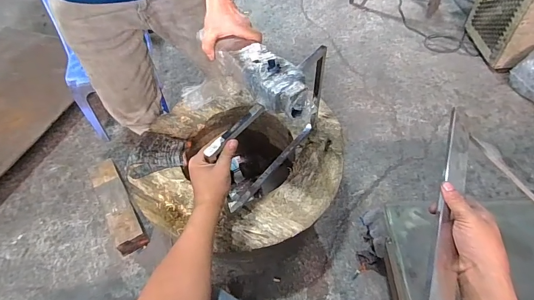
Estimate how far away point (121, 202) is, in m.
1.126
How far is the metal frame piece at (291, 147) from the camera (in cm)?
72.9
